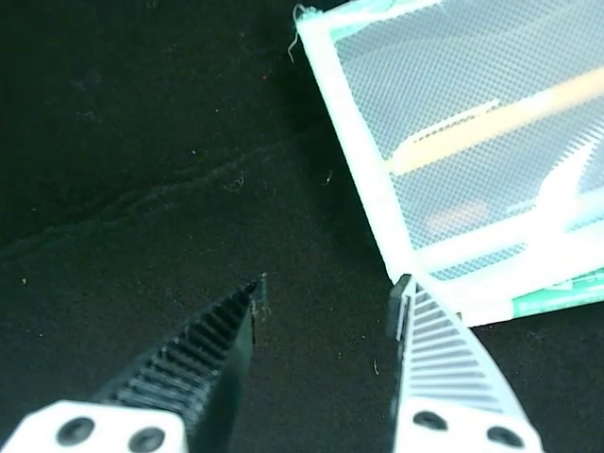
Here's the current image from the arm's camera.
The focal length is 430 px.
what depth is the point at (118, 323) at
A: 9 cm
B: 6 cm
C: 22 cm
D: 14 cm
C
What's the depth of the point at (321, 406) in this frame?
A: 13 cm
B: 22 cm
B
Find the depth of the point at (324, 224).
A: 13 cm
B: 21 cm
B
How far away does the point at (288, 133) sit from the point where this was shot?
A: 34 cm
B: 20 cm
B
